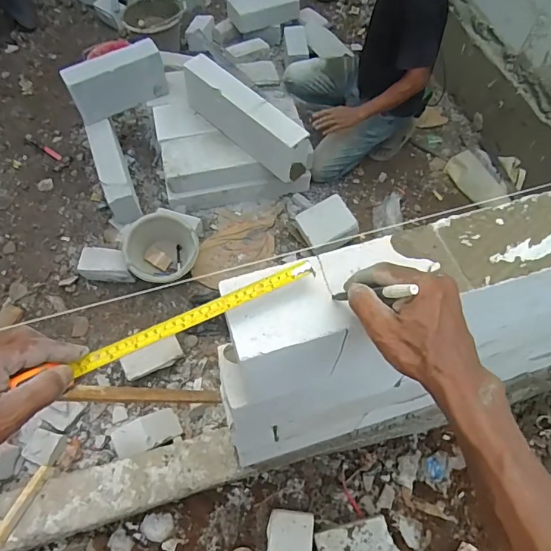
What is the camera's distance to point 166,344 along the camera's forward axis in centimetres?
156.0

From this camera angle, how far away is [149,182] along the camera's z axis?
2008 millimetres

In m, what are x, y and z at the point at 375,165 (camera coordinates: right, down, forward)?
(0.475, -0.520, 2.145)

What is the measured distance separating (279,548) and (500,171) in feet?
6.03

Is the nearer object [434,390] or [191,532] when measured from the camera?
[434,390]

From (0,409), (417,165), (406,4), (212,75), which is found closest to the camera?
(0,409)

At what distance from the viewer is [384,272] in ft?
1.34

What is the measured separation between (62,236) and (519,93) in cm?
207.0

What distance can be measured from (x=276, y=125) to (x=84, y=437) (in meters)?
1.28

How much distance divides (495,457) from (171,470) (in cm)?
104.8

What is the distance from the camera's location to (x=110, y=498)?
3.830ft

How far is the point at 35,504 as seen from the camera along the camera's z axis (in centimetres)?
116.5

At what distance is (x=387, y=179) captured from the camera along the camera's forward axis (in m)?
2.10

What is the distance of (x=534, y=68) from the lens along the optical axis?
6.438 ft

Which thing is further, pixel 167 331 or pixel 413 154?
pixel 413 154

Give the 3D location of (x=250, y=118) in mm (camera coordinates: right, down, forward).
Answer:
(-94, -584, 1686)

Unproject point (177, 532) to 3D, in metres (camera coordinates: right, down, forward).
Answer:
(-0.275, 0.724, 1.273)

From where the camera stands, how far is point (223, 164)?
177.8 cm

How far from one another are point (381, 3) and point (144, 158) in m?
1.17

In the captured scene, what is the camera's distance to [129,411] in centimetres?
157.9

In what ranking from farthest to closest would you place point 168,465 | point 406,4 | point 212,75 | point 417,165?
1. point 417,165
2. point 212,75
3. point 406,4
4. point 168,465

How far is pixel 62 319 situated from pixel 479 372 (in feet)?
5.40

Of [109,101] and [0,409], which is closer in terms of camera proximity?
[0,409]
